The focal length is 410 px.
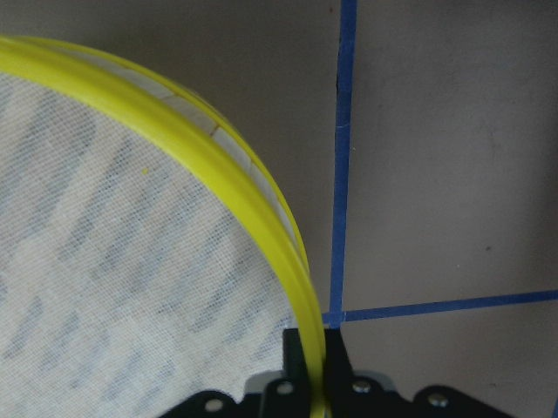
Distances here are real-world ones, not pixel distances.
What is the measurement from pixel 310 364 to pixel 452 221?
217mm

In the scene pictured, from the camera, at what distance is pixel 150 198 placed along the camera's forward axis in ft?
0.468

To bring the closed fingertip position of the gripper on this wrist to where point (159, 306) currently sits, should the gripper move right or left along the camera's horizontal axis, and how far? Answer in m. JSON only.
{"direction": "left", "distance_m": 0.060}

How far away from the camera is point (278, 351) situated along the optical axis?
155mm

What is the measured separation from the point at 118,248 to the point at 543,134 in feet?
0.985

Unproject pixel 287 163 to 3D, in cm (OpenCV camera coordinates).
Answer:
(0.4, -3.1, 27.8)

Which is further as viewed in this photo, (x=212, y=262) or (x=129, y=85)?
(x=212, y=262)

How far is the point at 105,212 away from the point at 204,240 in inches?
1.43

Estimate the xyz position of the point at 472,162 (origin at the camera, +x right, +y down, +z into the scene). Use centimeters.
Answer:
(14.0, -3.4, 29.7)

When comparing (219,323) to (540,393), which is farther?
(540,393)

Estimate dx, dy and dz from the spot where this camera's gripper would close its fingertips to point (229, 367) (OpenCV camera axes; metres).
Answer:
(-0.032, 0.006, 0.003)

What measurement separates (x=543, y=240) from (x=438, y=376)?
15.0 centimetres

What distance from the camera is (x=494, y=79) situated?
276mm

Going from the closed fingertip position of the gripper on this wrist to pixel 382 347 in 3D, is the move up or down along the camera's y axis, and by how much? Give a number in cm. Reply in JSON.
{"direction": "down", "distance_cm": 6.1}

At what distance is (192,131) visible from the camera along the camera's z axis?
0.324ft

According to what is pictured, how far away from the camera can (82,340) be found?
0.163m

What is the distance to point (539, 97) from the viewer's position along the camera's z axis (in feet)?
0.936

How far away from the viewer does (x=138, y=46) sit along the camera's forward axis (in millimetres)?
240

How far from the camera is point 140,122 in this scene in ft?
0.310

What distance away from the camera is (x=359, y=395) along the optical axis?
11.0 centimetres

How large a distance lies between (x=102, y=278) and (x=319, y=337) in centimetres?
8.5

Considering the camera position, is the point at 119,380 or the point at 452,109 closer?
the point at 119,380

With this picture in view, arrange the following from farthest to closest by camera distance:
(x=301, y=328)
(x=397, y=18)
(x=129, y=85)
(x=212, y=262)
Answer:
1. (x=397, y=18)
2. (x=212, y=262)
3. (x=301, y=328)
4. (x=129, y=85)

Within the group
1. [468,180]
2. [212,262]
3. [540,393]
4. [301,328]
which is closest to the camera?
[301,328]

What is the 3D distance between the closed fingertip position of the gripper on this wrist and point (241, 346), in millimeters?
28

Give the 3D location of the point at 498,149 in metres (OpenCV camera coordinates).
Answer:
(0.159, -0.044, 0.296)

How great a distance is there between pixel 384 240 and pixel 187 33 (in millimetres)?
199
